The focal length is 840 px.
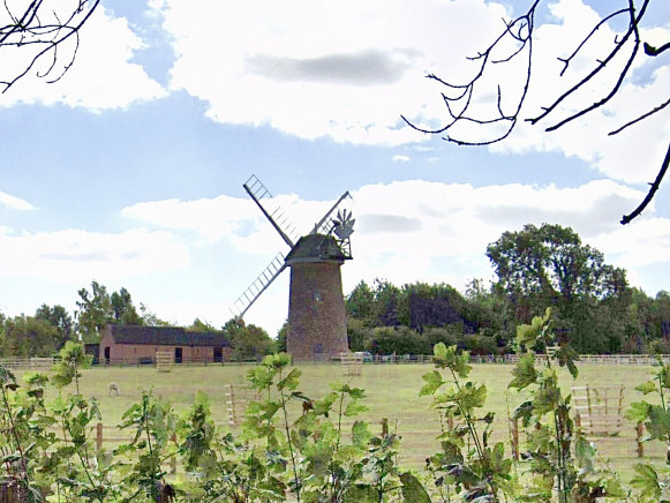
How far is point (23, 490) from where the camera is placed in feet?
7.63

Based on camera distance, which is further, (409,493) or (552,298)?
(552,298)

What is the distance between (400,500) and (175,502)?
0.66 meters

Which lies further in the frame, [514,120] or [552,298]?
[552,298]

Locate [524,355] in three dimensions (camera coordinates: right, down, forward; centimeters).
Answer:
(47, 26, 217)

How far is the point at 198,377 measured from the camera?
39.8 m

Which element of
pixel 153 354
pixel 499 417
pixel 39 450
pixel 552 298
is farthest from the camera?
pixel 153 354

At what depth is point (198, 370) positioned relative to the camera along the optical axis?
45797 mm

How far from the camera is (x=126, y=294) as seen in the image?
6427 cm

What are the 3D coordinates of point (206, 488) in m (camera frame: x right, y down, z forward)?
(-0.37, 0.68, 2.39)

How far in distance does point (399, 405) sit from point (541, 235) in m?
28.5

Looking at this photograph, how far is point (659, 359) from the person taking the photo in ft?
7.23

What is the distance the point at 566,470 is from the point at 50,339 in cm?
5760

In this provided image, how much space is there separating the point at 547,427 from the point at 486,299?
56703mm

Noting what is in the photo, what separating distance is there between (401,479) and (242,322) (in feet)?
154

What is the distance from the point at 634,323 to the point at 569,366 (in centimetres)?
4416

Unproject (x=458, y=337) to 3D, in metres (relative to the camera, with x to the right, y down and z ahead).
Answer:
(7.46, 5.25, 52.50)

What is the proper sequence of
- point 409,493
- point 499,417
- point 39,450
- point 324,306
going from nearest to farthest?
point 409,493 < point 39,450 < point 499,417 < point 324,306

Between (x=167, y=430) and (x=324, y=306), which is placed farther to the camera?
(x=324, y=306)

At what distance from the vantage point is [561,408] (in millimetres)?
2252

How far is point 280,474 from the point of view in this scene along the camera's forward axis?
8.62 ft

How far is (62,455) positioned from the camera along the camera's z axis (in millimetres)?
2535

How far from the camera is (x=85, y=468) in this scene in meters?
2.42
